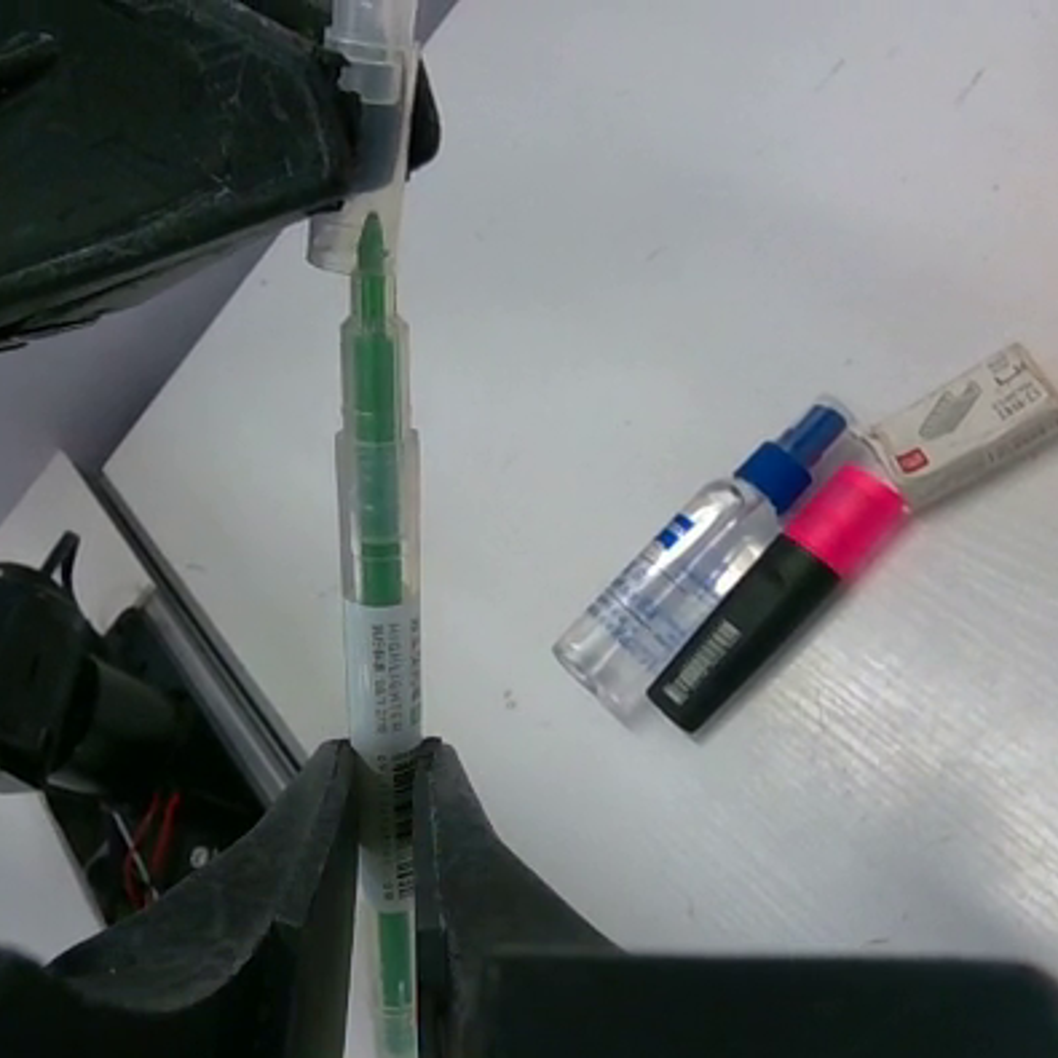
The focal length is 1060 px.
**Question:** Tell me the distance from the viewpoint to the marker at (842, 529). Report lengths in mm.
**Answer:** 347 millimeters

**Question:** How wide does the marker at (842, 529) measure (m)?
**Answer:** 0.025 meters

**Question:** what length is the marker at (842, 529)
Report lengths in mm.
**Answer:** 105 millimeters

